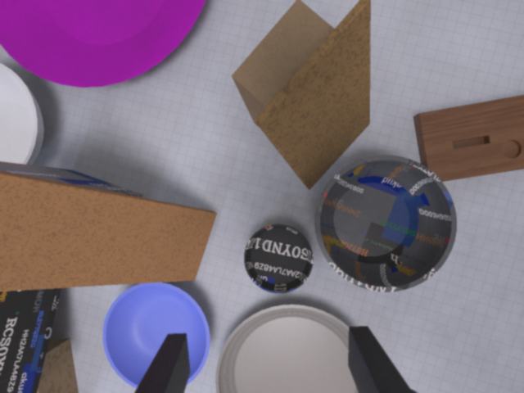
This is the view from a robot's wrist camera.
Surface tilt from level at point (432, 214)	67°
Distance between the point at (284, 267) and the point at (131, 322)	14.7 centimeters
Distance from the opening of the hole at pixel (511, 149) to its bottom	0.3 centimeters
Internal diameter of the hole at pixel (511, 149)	1.5 centimeters
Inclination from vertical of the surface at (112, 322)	29°
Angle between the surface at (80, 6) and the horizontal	0°
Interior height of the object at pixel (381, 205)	3.5 centimeters
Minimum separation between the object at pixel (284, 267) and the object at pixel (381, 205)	1.1 centimeters
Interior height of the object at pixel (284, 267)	1.1 centimeters
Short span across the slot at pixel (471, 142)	0.6 centimeters
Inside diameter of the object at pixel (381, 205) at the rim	9.0 centimeters
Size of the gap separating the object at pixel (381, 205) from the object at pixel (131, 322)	11.0 centimeters
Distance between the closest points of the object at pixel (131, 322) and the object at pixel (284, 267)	4.7 centimeters
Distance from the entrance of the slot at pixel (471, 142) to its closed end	0.7 centimeters
